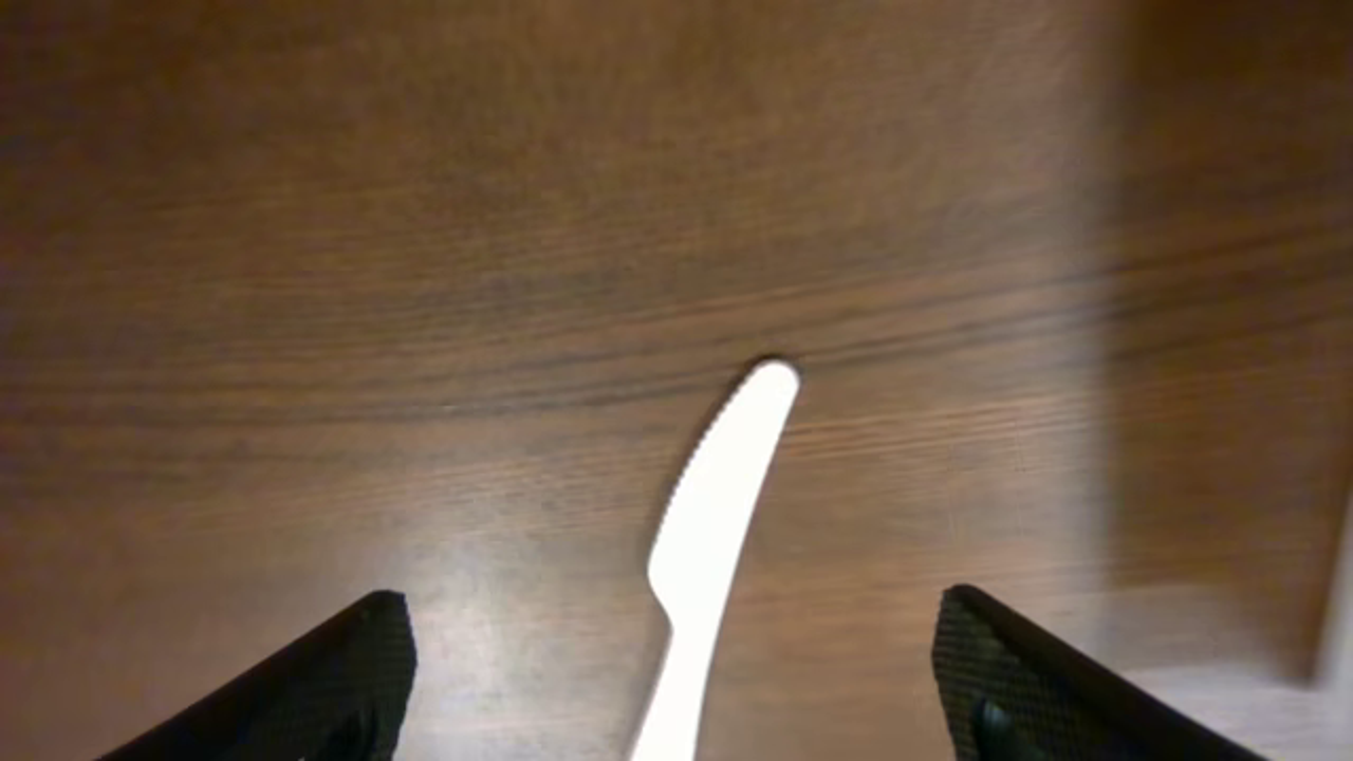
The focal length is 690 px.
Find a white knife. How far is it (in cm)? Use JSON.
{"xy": [702, 531], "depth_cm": 18.5}
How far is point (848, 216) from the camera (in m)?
0.151
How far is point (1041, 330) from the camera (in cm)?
15.8
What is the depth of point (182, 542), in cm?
19.9
